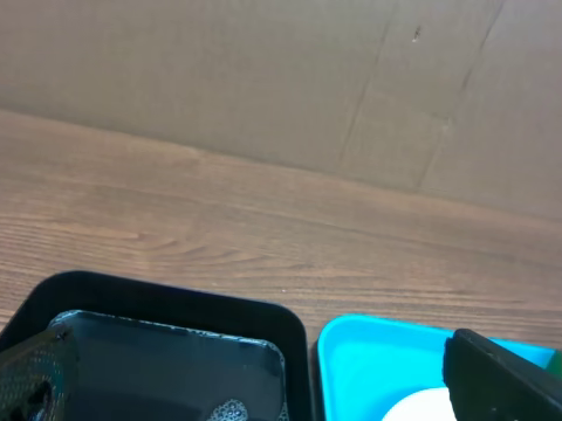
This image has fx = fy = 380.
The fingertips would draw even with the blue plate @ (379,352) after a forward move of 0.17 m.
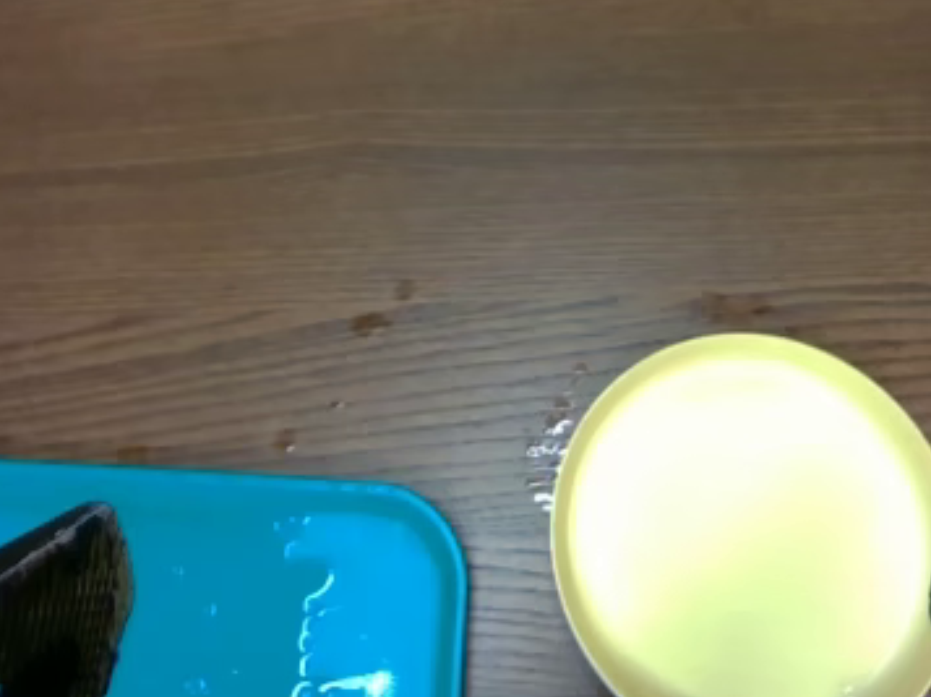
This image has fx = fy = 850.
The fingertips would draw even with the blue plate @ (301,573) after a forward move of 0.24 m.
